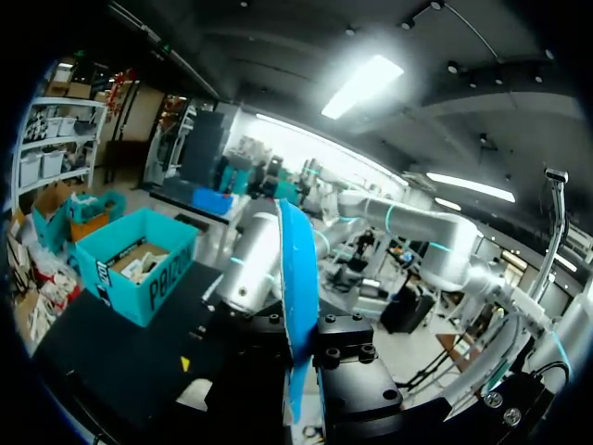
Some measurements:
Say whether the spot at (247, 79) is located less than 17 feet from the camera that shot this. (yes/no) yes
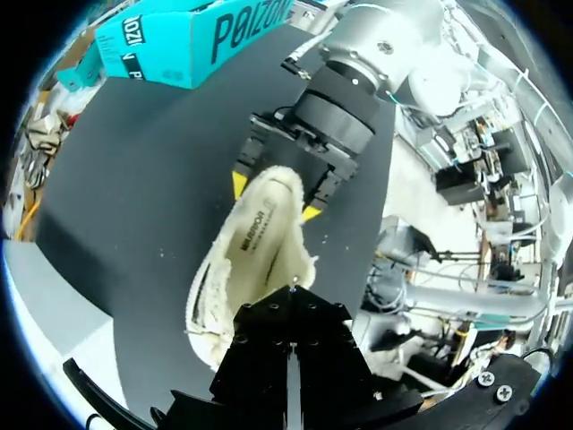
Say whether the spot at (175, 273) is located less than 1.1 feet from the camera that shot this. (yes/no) yes
